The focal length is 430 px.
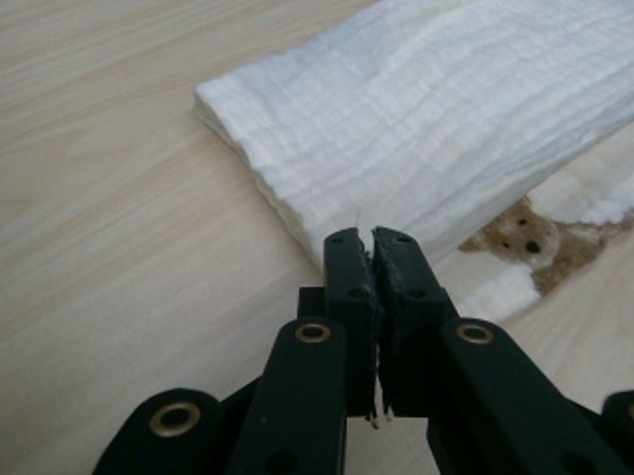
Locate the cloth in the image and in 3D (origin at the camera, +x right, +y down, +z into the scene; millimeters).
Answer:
(462,109), at (61, -53, 177)

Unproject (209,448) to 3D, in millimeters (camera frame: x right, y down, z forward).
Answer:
(-13, 26, 53)

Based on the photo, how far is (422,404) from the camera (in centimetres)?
8.0

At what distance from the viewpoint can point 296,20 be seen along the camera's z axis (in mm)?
217

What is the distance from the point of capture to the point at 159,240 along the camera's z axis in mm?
156

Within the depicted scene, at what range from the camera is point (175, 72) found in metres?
0.199

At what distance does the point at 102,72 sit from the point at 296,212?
0.415ft

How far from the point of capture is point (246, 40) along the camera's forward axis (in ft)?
0.688

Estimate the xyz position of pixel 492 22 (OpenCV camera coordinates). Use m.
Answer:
(0.084, -0.104, 0.204)

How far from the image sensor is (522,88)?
0.599ft

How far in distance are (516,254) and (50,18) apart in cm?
24.6

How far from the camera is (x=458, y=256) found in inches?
5.89

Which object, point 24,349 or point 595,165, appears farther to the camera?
point 595,165

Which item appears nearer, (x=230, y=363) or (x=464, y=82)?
(x=230, y=363)

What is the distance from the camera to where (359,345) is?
79 millimetres

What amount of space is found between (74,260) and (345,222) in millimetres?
96

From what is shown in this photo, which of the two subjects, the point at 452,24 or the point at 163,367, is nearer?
the point at 163,367

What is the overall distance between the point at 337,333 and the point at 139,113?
15.6cm
